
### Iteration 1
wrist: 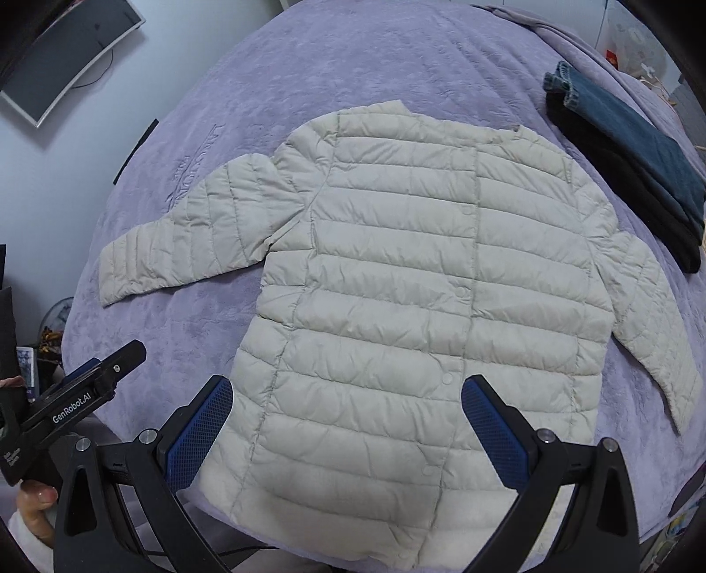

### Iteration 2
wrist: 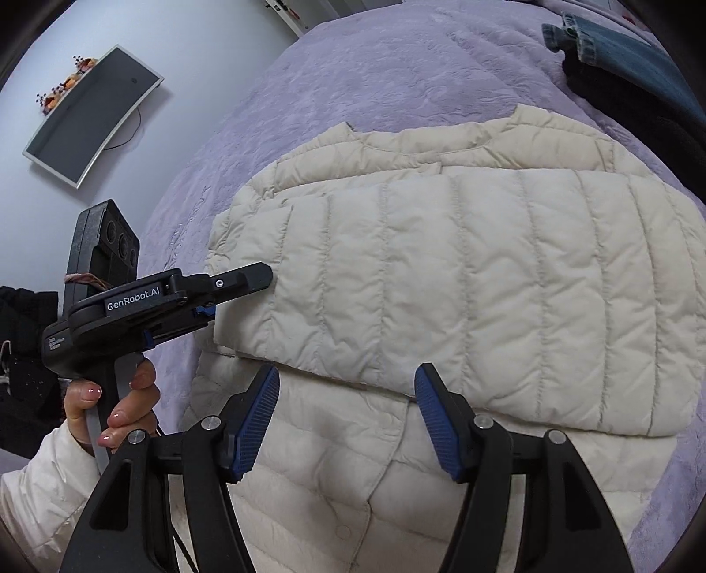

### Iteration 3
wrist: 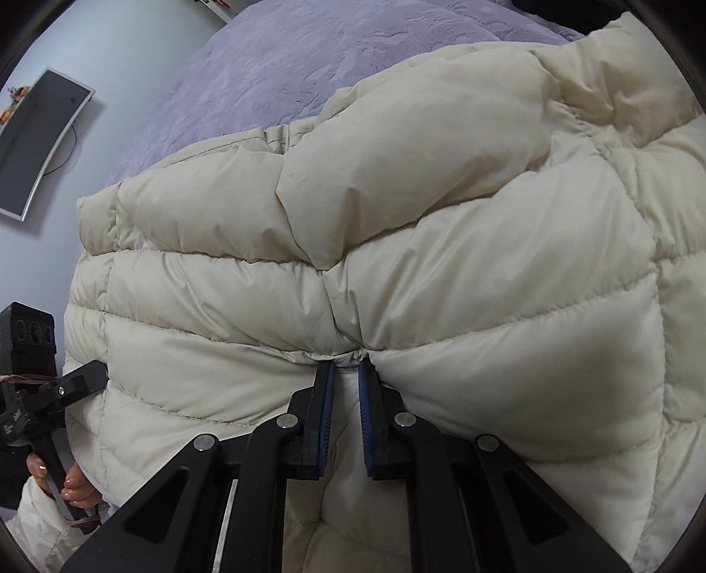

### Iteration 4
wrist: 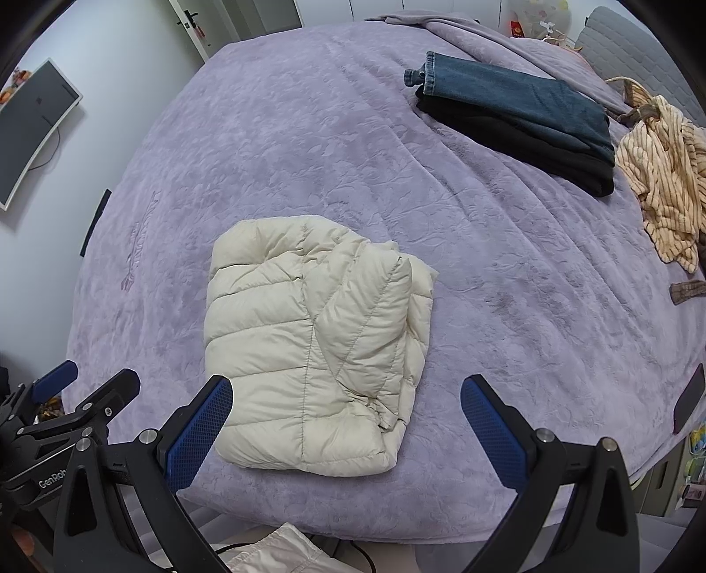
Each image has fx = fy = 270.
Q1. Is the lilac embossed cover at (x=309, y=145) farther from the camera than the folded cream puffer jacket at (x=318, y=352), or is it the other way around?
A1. The lilac embossed cover.

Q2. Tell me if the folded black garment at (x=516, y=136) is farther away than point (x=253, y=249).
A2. Yes.

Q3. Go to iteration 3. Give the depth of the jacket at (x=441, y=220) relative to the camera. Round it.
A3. 8 cm.

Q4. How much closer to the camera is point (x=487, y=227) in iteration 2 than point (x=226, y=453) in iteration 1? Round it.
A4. 8 cm.

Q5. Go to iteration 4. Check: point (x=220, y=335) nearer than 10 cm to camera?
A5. No.

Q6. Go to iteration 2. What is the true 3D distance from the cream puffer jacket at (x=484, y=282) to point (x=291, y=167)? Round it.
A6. 20 cm.

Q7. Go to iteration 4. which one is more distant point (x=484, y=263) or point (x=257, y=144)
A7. Point (x=257, y=144).

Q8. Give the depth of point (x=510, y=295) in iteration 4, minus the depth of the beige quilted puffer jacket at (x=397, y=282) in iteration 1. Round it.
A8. 7 cm.

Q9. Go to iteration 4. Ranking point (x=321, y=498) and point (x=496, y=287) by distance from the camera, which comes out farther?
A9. Point (x=496, y=287).

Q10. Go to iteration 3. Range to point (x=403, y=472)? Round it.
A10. 6 cm.

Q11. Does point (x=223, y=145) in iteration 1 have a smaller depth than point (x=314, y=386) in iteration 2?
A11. No.

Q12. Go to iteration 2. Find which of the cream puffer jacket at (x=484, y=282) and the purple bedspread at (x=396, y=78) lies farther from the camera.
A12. The purple bedspread.

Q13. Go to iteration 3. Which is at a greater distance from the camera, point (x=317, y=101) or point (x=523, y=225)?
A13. Point (x=317, y=101).

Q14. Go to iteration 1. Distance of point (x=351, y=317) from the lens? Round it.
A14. 23 cm.

